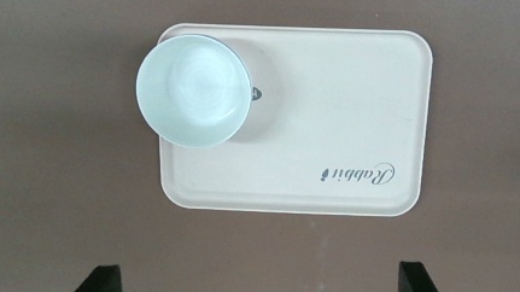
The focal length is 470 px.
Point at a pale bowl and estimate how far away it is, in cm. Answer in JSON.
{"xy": [192, 91], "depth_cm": 52.2}
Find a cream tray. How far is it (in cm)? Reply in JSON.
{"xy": [367, 110], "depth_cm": 53.6}
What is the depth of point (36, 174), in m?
0.569
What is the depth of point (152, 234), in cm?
58.1
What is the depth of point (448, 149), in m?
0.544
